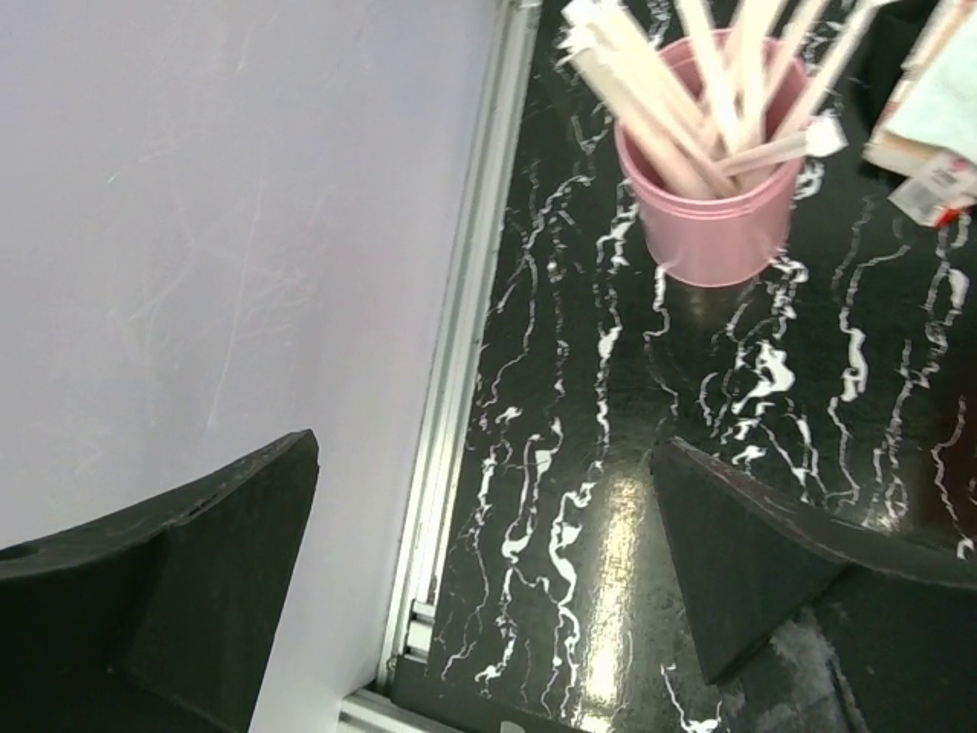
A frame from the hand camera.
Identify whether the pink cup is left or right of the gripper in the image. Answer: right
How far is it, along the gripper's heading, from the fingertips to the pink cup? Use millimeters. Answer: 229 millimeters
